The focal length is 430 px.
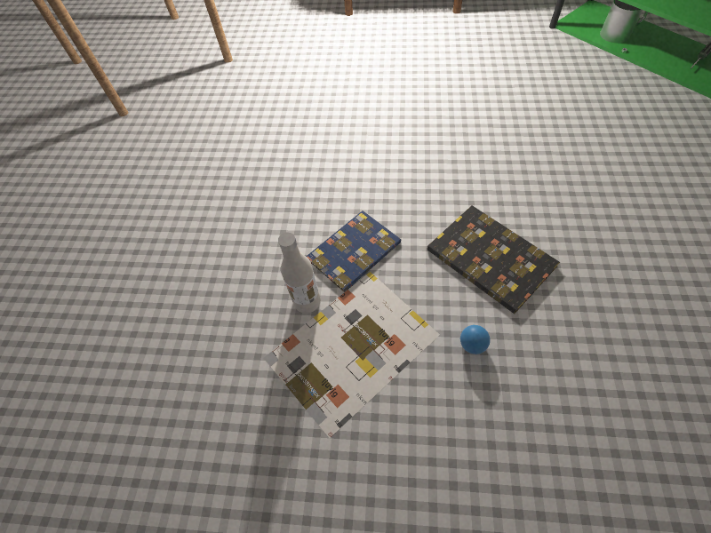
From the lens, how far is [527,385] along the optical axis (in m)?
0.82

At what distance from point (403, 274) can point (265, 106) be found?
0.71 meters

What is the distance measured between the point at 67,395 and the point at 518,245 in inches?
39.13

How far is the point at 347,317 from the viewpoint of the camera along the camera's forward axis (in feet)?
3.03

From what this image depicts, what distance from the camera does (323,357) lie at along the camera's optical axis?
879 mm

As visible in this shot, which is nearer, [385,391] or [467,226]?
[385,391]

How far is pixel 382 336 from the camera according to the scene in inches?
35.26

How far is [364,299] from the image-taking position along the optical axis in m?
0.94

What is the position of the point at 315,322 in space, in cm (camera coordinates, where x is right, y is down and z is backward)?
(-8.6, 12.0, -92.1)

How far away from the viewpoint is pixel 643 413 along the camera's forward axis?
2.581 ft

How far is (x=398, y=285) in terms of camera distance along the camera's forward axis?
957 millimetres

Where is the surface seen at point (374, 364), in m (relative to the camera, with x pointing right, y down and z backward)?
(0.038, 0.195, -0.865)

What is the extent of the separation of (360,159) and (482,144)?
0.33 m

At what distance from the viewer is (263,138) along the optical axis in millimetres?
1237

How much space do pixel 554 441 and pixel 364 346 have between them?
382mm

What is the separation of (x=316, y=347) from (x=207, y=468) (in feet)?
0.96

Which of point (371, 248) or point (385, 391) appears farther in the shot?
point (371, 248)

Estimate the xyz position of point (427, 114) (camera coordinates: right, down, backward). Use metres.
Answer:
(0.208, -0.438, -1.249)

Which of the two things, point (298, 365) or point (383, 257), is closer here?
point (298, 365)

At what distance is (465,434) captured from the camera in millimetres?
785

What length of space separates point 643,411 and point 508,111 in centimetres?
83.9
